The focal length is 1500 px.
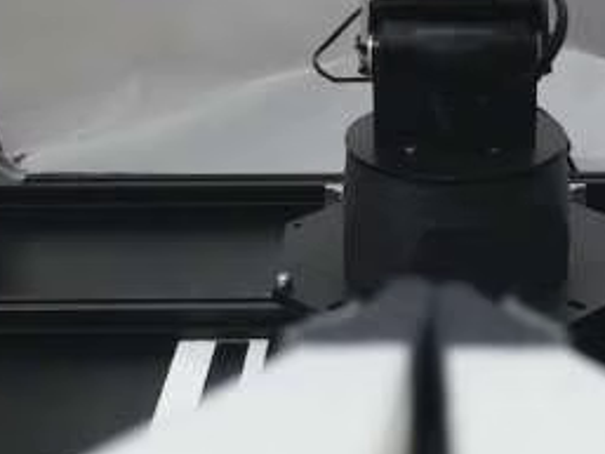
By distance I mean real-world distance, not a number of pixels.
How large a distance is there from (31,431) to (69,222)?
0.231 meters

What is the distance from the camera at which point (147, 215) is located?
0.910 metres

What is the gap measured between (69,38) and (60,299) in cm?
28.3

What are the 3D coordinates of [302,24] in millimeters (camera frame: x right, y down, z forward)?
(0, -134, 997)

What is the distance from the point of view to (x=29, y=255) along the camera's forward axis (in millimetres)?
868

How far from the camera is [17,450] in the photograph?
682 millimetres

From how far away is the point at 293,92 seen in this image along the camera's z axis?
1.019m

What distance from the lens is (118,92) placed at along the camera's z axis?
1.025 m

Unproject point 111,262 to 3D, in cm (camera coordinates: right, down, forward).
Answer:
(-10.7, 2.0, 85.3)

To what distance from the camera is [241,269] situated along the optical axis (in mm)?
840

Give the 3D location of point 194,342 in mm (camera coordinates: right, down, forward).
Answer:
(-54, 58, 762)

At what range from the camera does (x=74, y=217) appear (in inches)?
35.88

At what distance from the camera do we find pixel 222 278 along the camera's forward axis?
32.62 inches

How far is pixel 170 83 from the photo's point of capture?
1.021 meters
